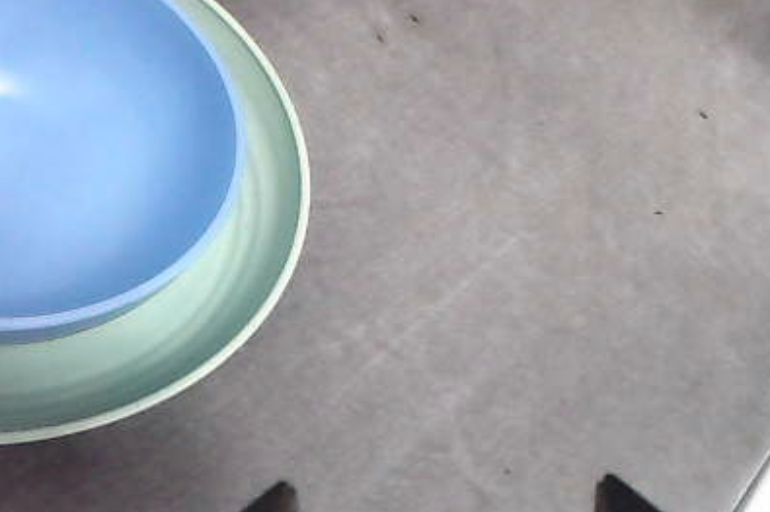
<question>Sliding the camera sideways to centre the bowl near (8,119), which way should it move, left or right?
[A] left
[B] right</question>
<answer>A</answer>
<question>Which vertical rule-of-thirds line is the plate near (203,351) nearer to: left or right?
[A] right
[B] left</question>
<answer>B</answer>
